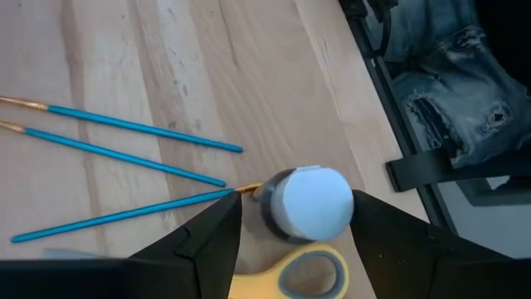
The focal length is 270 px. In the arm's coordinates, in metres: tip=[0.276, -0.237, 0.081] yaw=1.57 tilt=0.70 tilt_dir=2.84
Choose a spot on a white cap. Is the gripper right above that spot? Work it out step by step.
White cap: pixel (309, 203)
Going straight down, the gripper lands at: (292, 199)
Gap right in the picture: about 0.001 m
Gap up in the picture: about -0.004 m
Picture right, in the arm's axes = (cos(yaw), sin(yaw)) = (cos(1.57), sin(1.57)) = (0.001, 1.000)
Picture up, in the arm's axes = (-sin(yaw), cos(yaw)) = (-1.000, 0.001)
Move = gap right * picture right + gap up * picture up = 0.001 * (0.001, 1.000) + (-0.004) * (-1.000, 0.001) = (0.004, 0.001) m
Goal = tip + move = (0.276, -0.237) + (0.004, 0.001) = (0.280, -0.236) m
Length of the move = sqrt(0.004^2 + 0.001^2) = 0.004 m
Lined up (within 0.02 m)? 0.004 < 0.02, so yes
